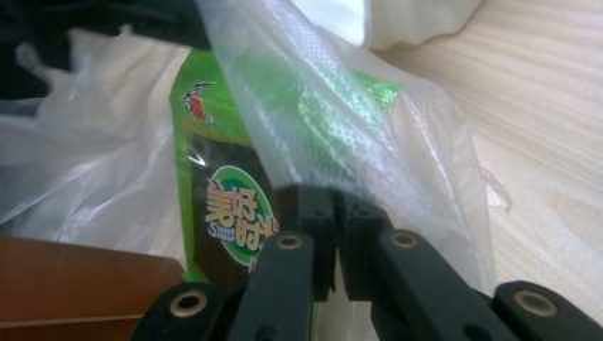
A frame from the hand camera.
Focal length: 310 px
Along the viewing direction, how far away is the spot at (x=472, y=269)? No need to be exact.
From where the picture was taken, the spot at (x=472, y=269) is about 0.13 meters away.
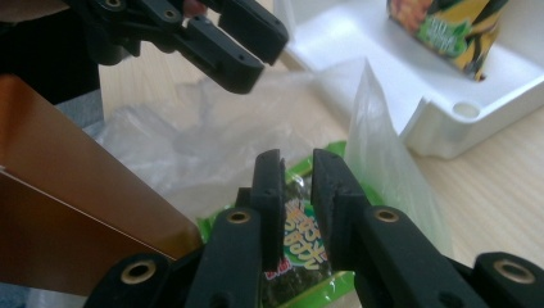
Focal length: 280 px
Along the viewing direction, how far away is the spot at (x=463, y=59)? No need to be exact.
From where the picture was taken, the spot at (x=463, y=59) is about 0.28 meters away.
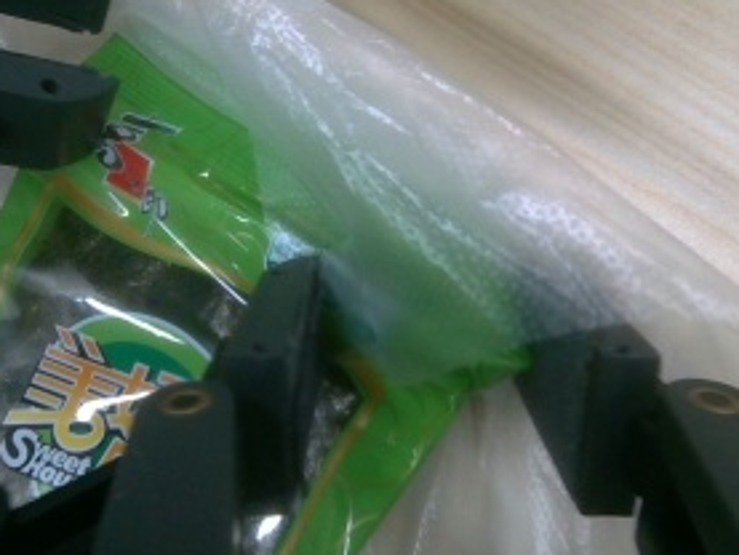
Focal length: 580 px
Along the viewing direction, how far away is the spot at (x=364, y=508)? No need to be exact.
From where the picture was taken, the spot at (x=364, y=508) is about 0.09 meters away.
